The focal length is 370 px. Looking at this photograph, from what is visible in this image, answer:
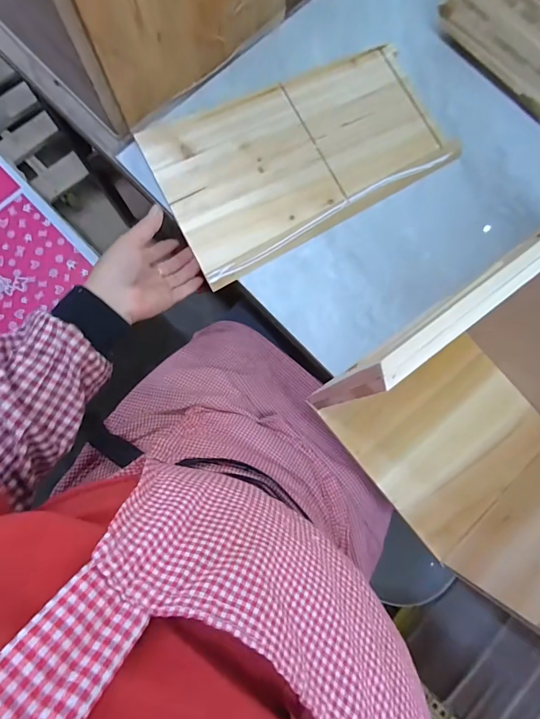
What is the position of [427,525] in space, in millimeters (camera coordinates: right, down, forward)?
(173, 183, 408)

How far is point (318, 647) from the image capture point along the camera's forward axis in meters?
0.179

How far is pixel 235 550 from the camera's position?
0.187 metres

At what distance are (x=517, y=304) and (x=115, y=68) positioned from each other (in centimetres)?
50.5

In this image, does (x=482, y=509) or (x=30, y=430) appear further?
(x=482, y=509)

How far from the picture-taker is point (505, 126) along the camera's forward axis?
0.510m

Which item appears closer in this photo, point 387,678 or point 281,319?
point 387,678

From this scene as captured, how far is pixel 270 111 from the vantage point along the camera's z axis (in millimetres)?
481

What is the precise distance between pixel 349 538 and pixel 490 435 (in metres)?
0.220

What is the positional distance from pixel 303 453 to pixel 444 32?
62.1 cm

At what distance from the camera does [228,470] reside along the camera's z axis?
0.401m

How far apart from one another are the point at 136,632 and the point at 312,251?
42.3cm

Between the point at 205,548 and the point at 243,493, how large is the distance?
5.8 cm

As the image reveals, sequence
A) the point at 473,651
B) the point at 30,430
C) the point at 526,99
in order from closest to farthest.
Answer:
the point at 30,430 < the point at 526,99 < the point at 473,651

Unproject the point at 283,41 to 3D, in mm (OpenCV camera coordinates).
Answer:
(19, -447, 523)

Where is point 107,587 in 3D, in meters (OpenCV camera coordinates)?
(-0.063, 0.089, 0.144)

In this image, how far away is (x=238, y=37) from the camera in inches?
19.72

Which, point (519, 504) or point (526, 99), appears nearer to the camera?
point (519, 504)

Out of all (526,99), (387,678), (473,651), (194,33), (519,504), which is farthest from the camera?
(473,651)

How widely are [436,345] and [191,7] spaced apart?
1.570ft

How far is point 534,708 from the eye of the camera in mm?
460

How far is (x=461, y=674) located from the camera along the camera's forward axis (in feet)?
1.865

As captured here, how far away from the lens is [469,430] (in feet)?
1.411
